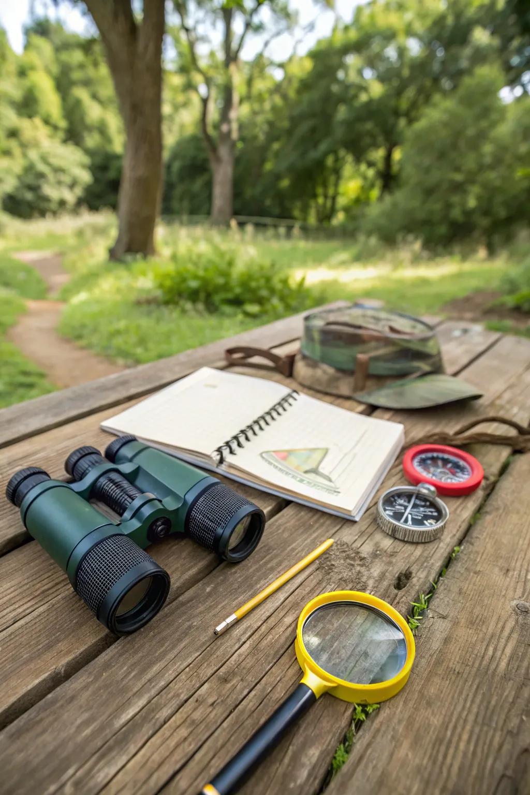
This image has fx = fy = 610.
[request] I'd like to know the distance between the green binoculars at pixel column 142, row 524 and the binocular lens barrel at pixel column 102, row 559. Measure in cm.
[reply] 5
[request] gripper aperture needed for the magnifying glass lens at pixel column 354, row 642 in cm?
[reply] 7
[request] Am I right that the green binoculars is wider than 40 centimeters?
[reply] No
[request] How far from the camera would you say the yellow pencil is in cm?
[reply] 41
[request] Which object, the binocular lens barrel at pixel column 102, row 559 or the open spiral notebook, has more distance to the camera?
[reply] open spiral notebook
